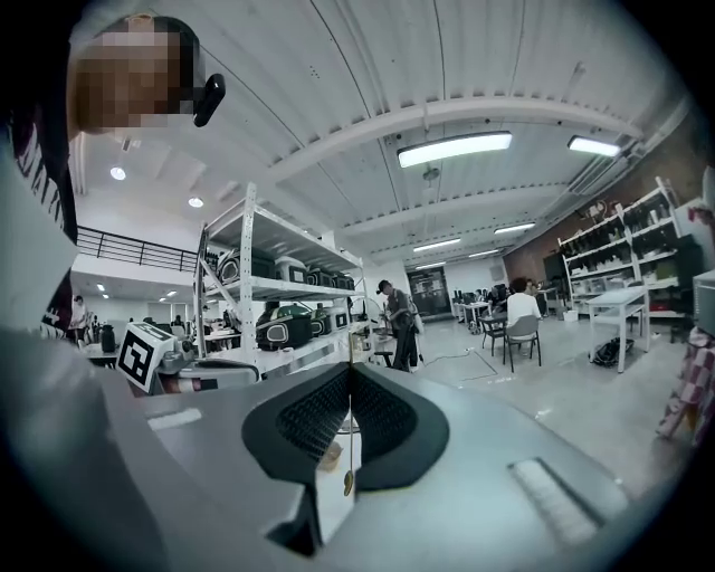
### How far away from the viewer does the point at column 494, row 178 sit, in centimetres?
~202.9 centimetres.

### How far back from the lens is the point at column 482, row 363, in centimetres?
~217.3 centimetres.

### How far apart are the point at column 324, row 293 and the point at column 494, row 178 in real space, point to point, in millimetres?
~3141 millimetres.

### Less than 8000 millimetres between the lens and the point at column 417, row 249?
Yes.

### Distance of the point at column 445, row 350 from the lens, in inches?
~127.4 inches.

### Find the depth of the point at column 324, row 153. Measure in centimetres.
~137.0 centimetres.

